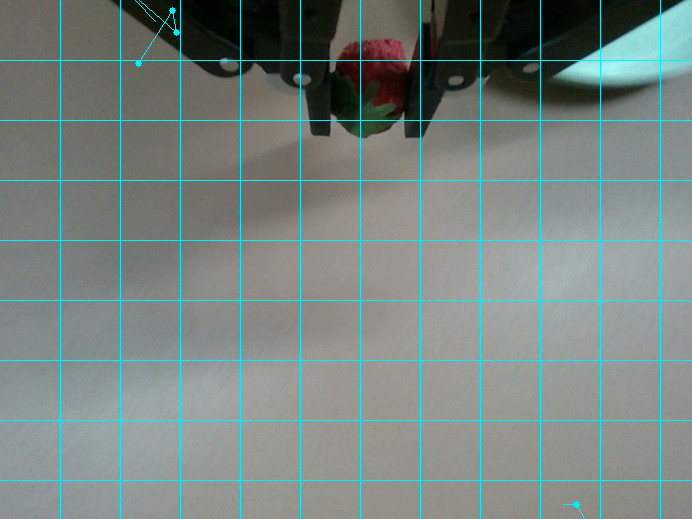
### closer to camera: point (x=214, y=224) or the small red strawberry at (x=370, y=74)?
The small red strawberry at (x=370, y=74)

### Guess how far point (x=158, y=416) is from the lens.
22.9cm

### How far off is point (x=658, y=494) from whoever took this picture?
21.2cm

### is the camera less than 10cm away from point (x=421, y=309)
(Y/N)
N

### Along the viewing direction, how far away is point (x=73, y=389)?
23.3cm

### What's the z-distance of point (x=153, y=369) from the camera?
23.2cm

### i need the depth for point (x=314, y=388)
22.6cm

